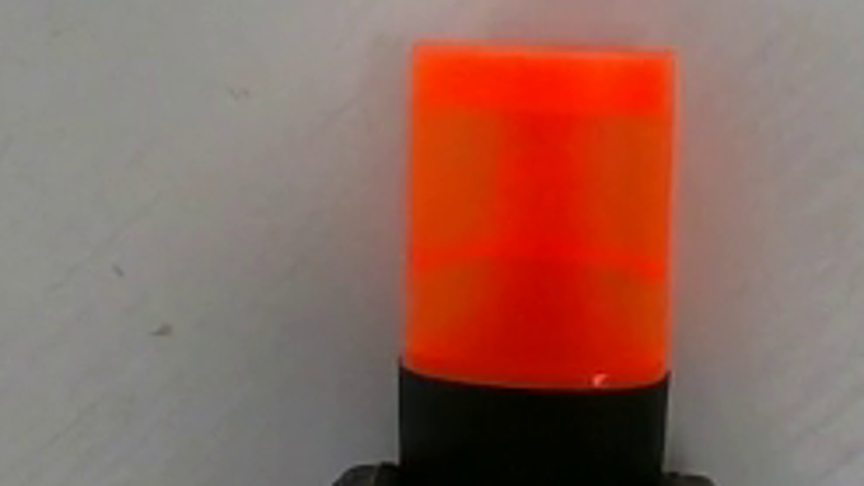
**check: width of the orange cap < 1 centimetre? Yes or no?**
no

